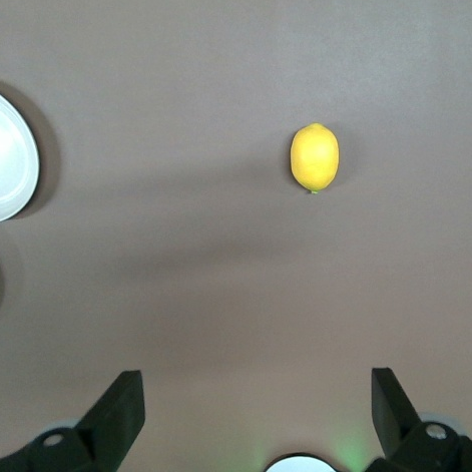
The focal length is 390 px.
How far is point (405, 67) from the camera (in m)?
0.509
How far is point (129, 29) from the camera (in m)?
0.501
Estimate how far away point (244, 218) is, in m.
0.573
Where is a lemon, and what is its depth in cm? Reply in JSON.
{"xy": [314, 148], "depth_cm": 49.2}
